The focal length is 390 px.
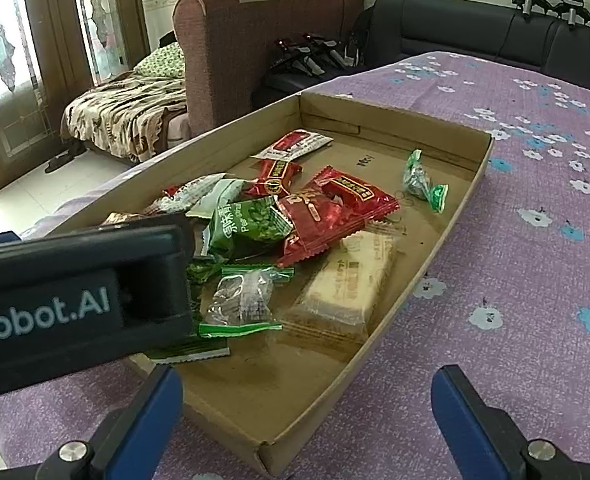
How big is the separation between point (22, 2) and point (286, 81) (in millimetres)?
2359

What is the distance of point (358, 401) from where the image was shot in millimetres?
162

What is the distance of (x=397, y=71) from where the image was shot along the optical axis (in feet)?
1.869

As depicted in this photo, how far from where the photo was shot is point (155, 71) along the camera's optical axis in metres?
2.303

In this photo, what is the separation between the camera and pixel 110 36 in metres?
2.661

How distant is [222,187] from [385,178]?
0.424ft

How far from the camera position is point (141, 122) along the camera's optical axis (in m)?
1.684

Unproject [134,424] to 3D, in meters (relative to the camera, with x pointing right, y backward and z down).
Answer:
(-0.038, -0.079, 0.042)

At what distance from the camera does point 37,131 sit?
8.099ft

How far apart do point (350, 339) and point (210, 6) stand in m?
1.317

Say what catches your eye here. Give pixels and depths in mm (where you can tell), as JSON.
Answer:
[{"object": "wafer bar", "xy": [347, 285], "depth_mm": 200}, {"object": "tray", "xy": [462, 177]}]

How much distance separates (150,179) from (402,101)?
0.321m

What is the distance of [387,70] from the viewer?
571 millimetres

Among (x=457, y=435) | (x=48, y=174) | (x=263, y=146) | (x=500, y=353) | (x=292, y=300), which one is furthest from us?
(x=48, y=174)

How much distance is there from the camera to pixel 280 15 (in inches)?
53.59

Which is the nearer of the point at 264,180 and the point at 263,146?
the point at 264,180

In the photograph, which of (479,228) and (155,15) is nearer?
(479,228)

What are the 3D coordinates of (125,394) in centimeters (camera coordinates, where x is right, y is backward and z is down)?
(-8.1, -16.4, 7.2)
